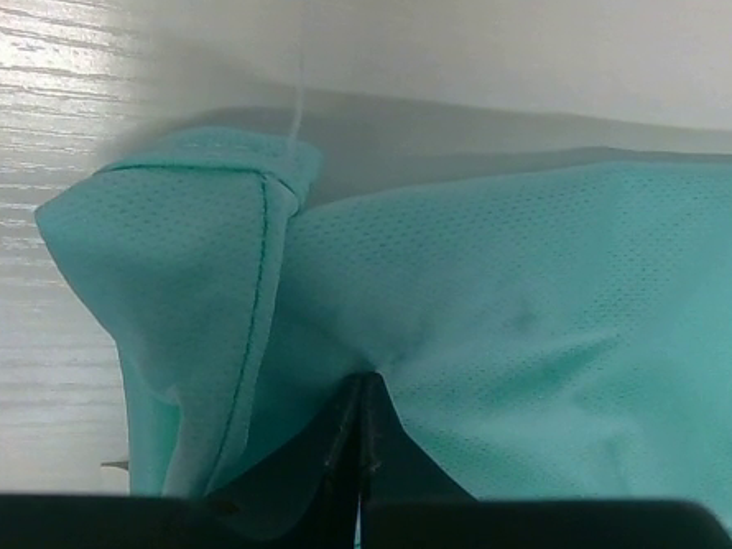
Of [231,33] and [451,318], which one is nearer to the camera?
[231,33]

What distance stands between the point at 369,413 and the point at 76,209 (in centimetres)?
6.3

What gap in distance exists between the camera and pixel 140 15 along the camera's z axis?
0.111 m

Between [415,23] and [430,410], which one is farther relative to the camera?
[430,410]

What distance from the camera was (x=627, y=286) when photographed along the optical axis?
0.491 feet

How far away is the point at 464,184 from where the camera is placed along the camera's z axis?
0.432ft

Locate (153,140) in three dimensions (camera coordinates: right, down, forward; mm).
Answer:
(-38, -24, 120)

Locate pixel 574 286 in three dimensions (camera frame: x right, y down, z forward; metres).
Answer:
(0.048, 0.003, 0.146)

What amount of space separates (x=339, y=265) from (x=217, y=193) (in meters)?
0.028

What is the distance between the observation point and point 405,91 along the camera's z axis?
126mm

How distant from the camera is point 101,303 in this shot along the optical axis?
0.398 ft

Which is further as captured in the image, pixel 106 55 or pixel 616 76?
pixel 616 76

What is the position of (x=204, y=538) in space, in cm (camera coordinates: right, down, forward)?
(-0.9, 1.5, 3.7)

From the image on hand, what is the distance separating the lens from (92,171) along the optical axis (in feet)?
0.392

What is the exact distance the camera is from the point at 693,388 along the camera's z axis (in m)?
0.171

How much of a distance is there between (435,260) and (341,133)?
0.032 metres

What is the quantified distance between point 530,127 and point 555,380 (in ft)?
0.200

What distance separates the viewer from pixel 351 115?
0.413 feet

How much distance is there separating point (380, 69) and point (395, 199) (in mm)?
24

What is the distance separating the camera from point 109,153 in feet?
0.391
